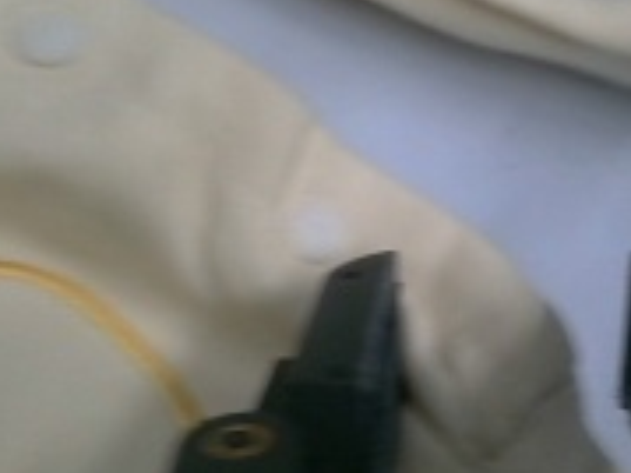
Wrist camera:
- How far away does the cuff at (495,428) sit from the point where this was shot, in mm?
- approx. 85 millimeters
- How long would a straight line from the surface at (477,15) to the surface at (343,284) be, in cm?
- approx. 7.2 centimeters
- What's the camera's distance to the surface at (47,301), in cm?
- approx. 12.0 centimeters
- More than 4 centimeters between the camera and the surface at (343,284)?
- yes
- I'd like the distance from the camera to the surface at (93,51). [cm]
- approx. 11.6 centimeters
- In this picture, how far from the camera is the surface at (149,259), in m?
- approx. 0.115 meters
